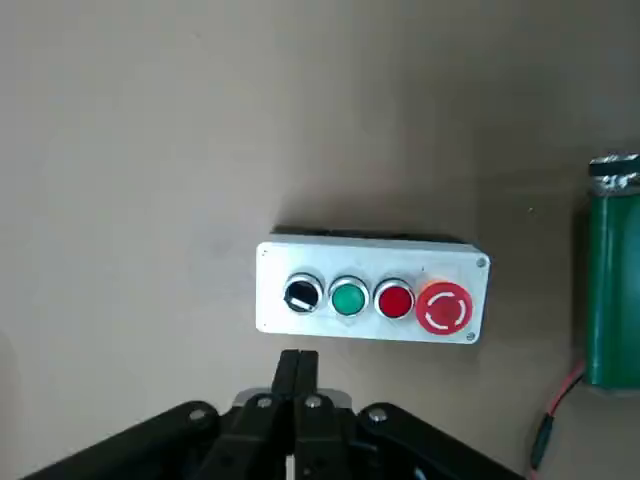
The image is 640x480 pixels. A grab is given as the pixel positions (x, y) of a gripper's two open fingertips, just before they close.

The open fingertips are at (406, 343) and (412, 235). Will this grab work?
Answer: Yes

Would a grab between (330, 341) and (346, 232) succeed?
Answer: Yes

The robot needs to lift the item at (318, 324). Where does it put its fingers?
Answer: [[374, 340], [380, 233]]

